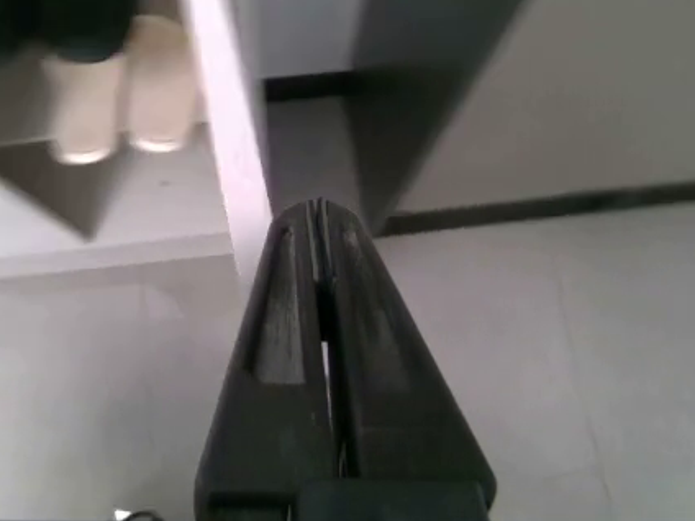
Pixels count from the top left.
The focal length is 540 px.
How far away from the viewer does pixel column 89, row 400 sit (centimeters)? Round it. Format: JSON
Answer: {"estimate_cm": 93}
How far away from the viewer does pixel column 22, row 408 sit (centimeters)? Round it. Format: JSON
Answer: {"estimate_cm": 92}
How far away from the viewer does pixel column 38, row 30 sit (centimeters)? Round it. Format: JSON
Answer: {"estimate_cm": 40}
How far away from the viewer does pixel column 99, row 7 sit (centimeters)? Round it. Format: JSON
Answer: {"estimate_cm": 39}
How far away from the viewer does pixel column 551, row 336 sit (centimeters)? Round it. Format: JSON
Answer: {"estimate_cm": 100}
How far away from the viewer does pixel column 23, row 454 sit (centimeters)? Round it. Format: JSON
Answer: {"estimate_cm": 91}
